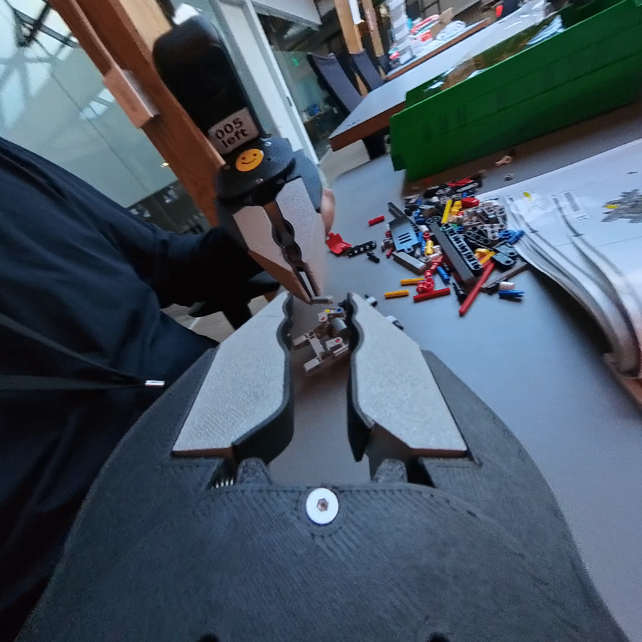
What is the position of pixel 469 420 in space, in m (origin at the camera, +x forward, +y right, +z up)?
(0.070, 0.039, -0.026)

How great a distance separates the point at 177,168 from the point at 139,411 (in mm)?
945

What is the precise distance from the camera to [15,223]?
25.5 centimetres

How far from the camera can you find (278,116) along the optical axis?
165.55 inches

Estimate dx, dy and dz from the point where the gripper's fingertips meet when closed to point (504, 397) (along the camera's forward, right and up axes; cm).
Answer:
(0.3, 10.6, -5.8)

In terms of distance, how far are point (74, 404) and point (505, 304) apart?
1.205 feet

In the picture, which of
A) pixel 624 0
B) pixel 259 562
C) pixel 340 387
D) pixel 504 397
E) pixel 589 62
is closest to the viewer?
pixel 259 562

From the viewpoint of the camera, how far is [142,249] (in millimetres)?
398

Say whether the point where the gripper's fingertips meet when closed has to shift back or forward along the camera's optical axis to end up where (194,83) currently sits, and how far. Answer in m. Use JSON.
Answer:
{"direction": "forward", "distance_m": 0.019}

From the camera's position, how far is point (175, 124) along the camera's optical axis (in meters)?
0.818

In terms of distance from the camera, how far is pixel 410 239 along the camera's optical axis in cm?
30.5

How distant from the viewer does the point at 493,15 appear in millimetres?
3981

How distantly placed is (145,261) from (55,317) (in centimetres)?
18.1

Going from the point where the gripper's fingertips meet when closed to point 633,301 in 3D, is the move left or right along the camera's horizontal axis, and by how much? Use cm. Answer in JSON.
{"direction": "right", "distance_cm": 14.5}

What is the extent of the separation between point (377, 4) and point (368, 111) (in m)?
6.668

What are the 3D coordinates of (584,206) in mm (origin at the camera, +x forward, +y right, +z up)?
(233, 227, 99)

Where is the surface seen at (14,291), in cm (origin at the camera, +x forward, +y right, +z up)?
(23.1, -26.3, 2.5)

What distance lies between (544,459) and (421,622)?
0.432ft

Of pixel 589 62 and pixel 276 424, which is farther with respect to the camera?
pixel 589 62

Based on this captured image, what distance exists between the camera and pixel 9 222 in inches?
9.83

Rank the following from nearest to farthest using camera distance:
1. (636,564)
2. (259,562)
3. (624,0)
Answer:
(259,562) < (636,564) < (624,0)

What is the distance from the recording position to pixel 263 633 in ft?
0.121

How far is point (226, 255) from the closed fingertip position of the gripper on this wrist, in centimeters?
28.6

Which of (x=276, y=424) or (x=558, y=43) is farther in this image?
(x=558, y=43)

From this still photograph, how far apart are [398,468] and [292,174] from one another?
22.1cm

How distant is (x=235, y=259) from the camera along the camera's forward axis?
39.4 centimetres

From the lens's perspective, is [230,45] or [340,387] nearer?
[340,387]
